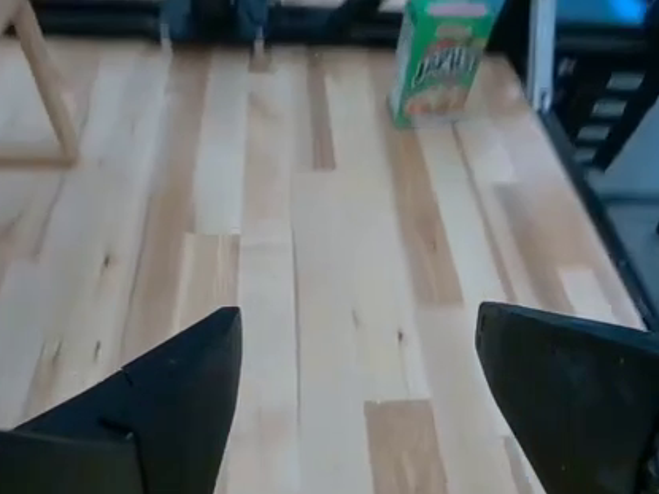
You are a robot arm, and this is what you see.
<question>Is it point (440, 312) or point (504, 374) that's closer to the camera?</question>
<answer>point (504, 374)</answer>
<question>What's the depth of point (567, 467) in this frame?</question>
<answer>77 millimetres</answer>
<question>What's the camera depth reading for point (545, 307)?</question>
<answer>415 millimetres</answer>
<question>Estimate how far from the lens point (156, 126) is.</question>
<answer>503 millimetres</answer>
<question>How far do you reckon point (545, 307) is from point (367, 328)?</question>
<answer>147 millimetres</answer>
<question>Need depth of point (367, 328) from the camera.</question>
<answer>385 millimetres</answer>
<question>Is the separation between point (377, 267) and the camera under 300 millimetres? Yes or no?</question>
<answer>no</answer>
